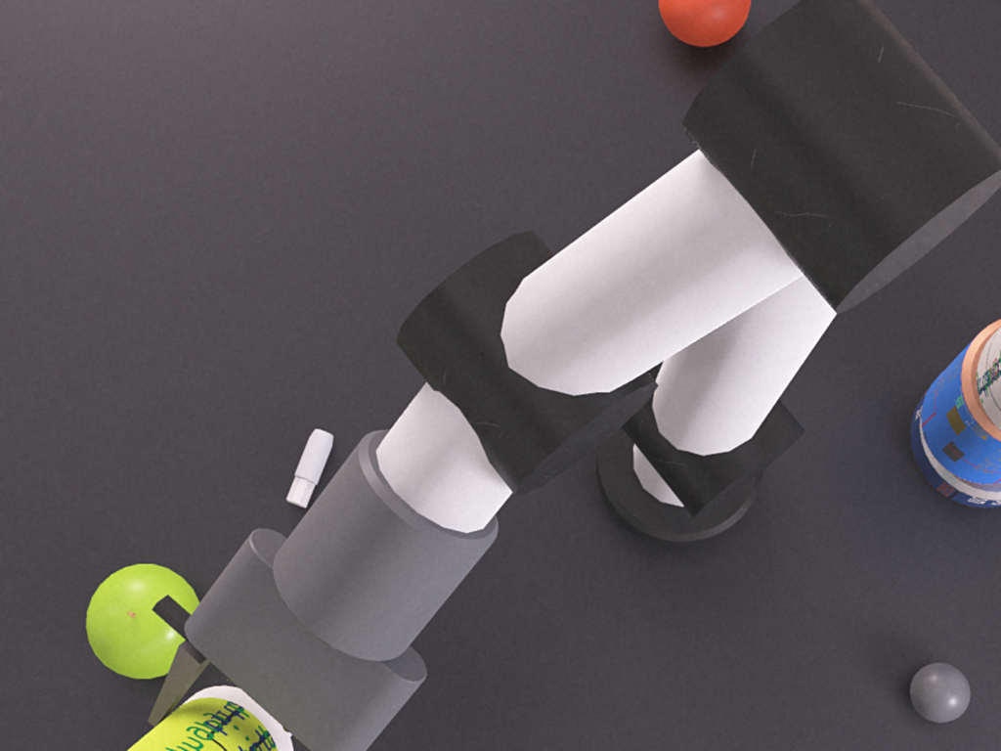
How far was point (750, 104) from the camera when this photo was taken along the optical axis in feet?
1.938

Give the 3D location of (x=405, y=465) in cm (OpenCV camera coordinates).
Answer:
(-3.9, 3.7, 76.5)

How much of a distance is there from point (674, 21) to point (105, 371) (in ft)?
1.342

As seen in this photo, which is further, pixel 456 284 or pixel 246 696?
pixel 246 696

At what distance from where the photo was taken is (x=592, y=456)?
44.33 inches

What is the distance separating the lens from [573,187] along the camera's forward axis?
3.824 feet

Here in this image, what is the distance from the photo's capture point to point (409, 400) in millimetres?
1135

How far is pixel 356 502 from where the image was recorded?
30.37 inches

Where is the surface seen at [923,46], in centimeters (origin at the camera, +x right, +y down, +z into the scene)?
(26.8, -20.8, 118.5)

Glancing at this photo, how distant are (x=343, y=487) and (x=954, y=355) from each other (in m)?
0.499

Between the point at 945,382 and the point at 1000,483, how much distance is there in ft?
0.299

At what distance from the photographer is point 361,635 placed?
2.584ft

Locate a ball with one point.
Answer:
(939, 692)

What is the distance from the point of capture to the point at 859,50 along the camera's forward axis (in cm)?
58.7

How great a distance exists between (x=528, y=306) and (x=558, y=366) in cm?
2.6

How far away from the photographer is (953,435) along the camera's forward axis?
1.031 m

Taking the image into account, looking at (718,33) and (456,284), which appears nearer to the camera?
(456,284)

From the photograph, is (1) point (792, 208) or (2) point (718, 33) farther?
(2) point (718, 33)
